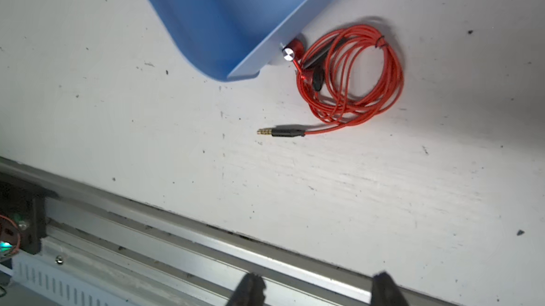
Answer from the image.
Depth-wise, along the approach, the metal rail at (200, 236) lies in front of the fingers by 5 in.
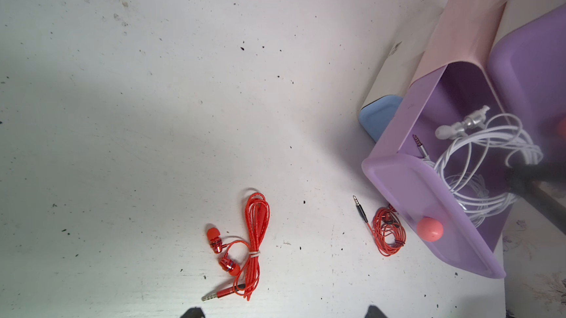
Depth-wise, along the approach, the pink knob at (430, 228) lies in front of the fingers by 5 in.
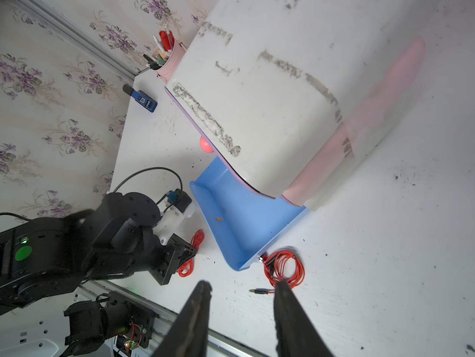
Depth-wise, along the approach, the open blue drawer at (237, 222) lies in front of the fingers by 10 in.
